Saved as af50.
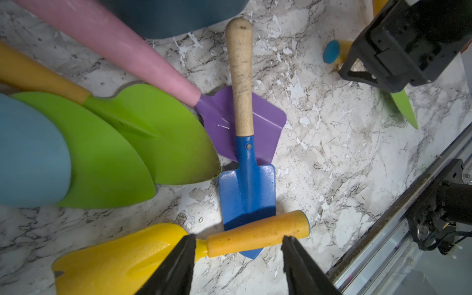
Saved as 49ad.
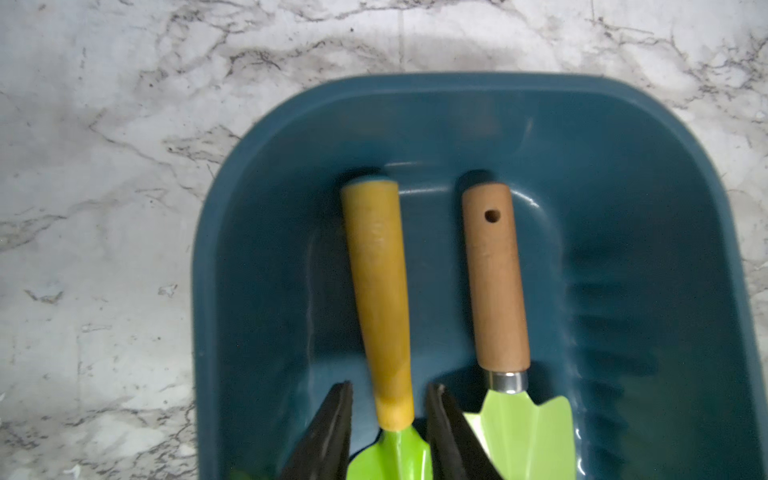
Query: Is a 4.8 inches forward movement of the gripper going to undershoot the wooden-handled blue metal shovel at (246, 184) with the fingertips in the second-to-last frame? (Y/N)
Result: N
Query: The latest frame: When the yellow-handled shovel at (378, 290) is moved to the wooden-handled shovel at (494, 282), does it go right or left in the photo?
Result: right
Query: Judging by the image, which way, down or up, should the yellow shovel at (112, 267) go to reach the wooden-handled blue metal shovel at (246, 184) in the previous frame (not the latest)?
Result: up
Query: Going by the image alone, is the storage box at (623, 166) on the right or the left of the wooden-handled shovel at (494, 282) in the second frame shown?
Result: right
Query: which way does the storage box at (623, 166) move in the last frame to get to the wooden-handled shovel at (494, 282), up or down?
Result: down
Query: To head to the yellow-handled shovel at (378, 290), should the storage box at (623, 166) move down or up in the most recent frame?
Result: down
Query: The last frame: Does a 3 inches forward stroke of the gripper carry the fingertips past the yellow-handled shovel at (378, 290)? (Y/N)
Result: Y
